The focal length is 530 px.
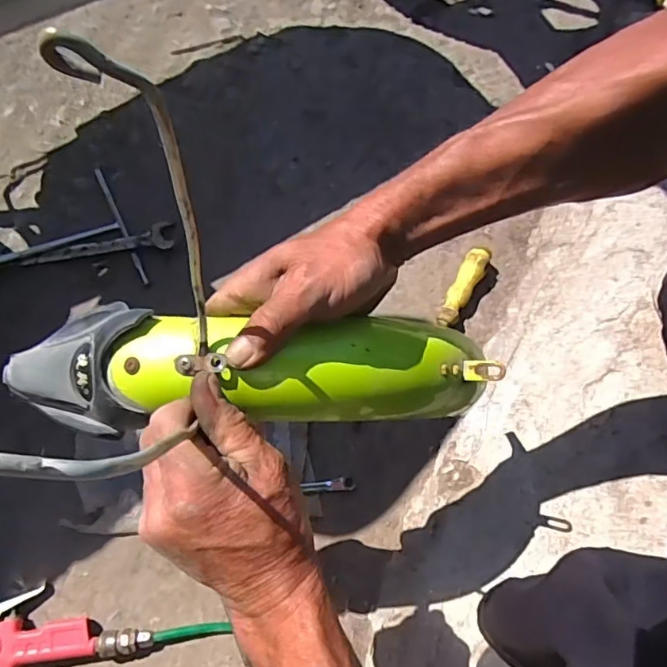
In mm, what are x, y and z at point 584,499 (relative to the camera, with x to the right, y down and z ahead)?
(242, 163, 532)

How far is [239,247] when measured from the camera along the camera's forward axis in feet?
2.214

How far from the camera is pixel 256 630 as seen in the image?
270 mm

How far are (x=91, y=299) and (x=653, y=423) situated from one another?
0.643m

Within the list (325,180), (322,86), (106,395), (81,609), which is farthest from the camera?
(322,86)

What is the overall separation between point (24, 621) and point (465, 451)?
49.4 cm

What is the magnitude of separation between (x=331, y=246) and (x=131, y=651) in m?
0.461

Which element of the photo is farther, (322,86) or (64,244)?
(322,86)

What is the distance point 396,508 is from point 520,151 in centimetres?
40.0

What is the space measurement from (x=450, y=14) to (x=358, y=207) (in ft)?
2.222

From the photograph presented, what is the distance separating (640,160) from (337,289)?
0.190 meters

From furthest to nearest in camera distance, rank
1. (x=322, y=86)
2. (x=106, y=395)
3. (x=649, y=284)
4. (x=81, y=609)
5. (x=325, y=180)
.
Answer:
1. (x=322, y=86)
2. (x=325, y=180)
3. (x=649, y=284)
4. (x=81, y=609)
5. (x=106, y=395)

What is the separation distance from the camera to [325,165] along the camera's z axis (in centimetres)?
72.9

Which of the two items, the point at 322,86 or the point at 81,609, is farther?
the point at 322,86

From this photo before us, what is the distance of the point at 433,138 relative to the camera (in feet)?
2.496

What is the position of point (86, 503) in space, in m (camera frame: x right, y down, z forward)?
(-0.269, 0.185, 0.549)

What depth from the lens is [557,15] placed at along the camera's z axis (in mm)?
856

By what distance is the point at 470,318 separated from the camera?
2.205ft

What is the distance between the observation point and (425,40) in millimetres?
818

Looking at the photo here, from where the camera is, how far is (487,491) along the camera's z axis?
0.562m

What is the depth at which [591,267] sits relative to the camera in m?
0.672

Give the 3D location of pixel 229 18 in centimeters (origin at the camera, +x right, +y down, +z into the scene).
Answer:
(-16.0, -47.8, 81.4)

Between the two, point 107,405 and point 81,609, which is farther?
point 81,609
